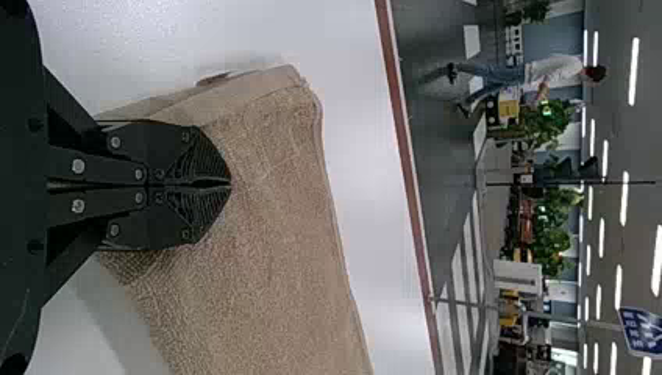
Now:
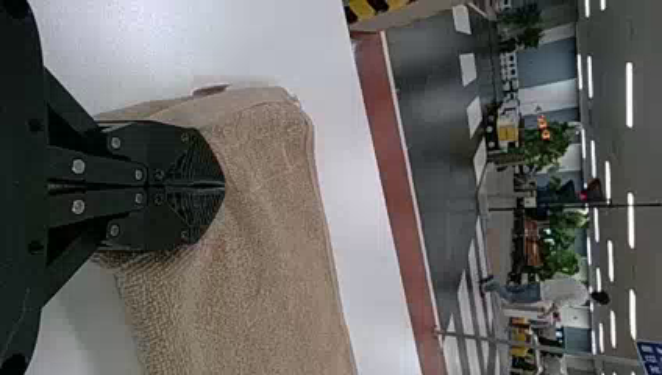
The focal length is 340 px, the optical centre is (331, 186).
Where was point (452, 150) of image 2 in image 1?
[452, 124]
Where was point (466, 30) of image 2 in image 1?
[471, 1]
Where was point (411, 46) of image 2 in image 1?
[416, 14]
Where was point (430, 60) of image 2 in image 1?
[434, 30]
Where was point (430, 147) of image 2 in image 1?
[431, 119]
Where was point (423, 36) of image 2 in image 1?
[429, 5]
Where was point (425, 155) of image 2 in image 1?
[426, 127]
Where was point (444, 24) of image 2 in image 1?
out of view
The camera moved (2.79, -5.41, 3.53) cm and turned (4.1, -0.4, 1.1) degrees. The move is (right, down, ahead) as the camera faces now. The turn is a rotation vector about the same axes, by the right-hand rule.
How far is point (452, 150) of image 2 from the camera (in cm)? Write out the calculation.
Same point in image 1: (452, 124)
Lens distortion: small
Without the rotation = (452, 124) rotated by (-4.1, 0.4, -1.1) degrees = (452, 146)
Shift in y = 146 - 150 = -4 px, too small to triangulate
Depth ~ 424.3 cm
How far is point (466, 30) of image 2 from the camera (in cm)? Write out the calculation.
Same point in image 1: (471, 1)
Lens distortion: small
Without the rotation = (471, 1) rotated by (-4.1, 0.4, -1.1) degrees = (466, 28)
Shift in y = 28 - 30 = -2 px, too small to triangulate
Depth ~ 585.9 cm
